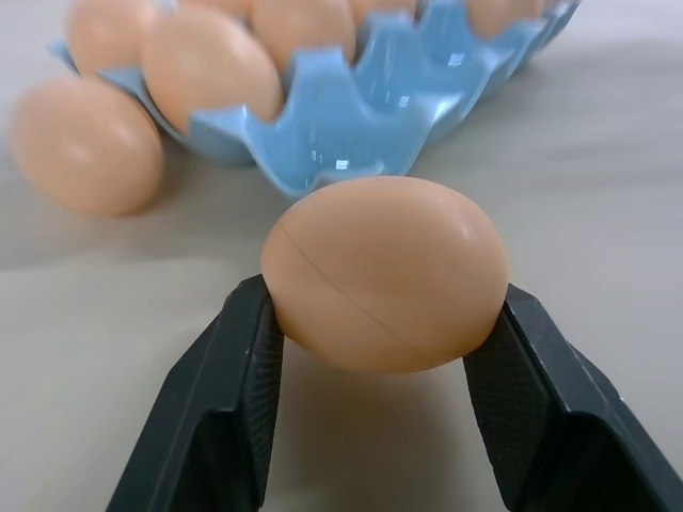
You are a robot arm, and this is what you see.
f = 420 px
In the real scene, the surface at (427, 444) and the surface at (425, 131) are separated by 0.101 metres, point to point.
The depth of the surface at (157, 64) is 0.127 metres.
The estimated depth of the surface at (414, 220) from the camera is 0.074 metres.
